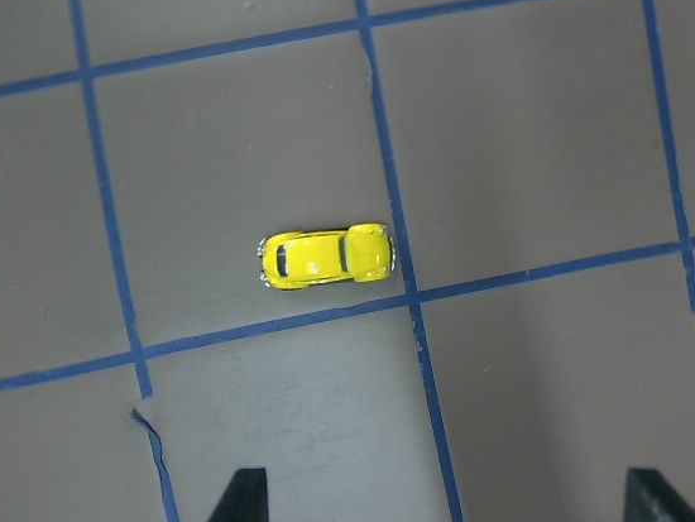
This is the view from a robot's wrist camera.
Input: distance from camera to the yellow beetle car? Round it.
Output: 45 cm
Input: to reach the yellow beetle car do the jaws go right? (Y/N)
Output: N
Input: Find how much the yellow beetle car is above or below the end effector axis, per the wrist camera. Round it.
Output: 4 cm up
